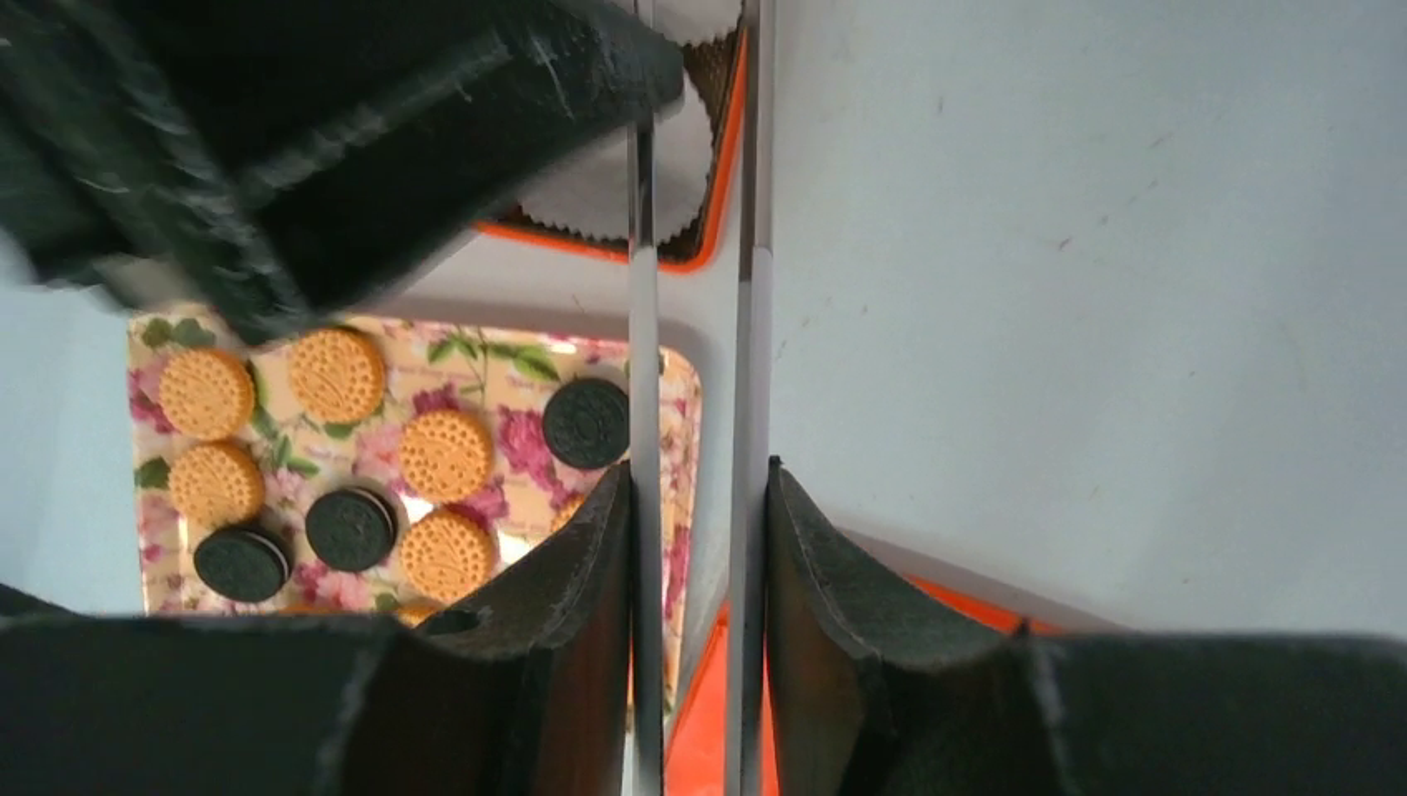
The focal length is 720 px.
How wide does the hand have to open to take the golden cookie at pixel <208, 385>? 1.9 inches
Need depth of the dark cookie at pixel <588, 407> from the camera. 14.0 inches
